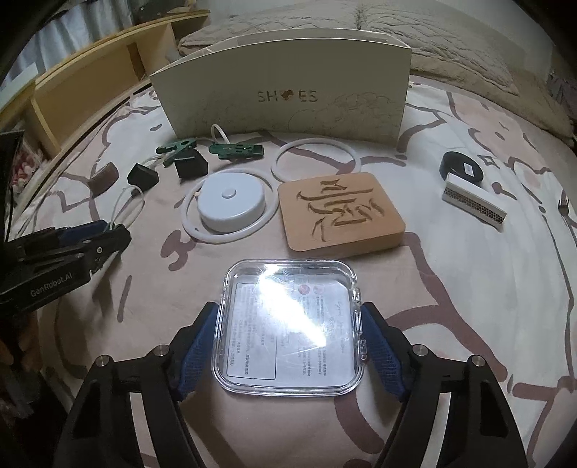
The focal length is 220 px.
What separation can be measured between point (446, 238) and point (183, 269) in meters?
0.186

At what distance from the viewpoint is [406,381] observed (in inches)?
2.38

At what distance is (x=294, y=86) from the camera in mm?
176

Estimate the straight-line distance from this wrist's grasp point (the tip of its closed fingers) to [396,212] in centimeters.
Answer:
8.8

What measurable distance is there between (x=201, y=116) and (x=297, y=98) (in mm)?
127

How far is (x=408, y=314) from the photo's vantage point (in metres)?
0.107

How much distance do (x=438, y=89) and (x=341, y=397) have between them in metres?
0.496

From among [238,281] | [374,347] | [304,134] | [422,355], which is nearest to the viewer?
[422,355]

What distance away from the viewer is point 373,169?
0.587 ft

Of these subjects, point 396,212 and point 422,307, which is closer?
point 422,307

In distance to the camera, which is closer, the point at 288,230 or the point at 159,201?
the point at 288,230

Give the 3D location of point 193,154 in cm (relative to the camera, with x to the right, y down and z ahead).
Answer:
(-9.1, -8.6, 18.1)

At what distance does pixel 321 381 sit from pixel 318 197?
0.110 m

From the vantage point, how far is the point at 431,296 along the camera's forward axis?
11.1cm

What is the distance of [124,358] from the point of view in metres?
0.101

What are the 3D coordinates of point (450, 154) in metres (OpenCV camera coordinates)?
(0.164, -0.096, 0.169)

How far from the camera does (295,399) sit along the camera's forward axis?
0.089 metres

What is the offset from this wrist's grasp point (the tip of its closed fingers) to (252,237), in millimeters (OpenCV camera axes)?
(-26, -43, 16)

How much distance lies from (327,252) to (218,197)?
8.8cm

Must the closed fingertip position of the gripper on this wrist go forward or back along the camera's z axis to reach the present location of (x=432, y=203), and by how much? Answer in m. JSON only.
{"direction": "forward", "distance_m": 0.024}

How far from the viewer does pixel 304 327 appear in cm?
10.6

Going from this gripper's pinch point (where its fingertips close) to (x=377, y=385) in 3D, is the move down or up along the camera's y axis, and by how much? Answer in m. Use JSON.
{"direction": "down", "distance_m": 0.032}

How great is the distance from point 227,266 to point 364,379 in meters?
0.102

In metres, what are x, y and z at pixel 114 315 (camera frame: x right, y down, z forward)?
(-0.127, 0.049, 0.118)

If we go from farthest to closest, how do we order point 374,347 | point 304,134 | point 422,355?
point 304,134 > point 374,347 > point 422,355

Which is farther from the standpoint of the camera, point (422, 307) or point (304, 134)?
point (304, 134)

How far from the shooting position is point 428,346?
0.095m
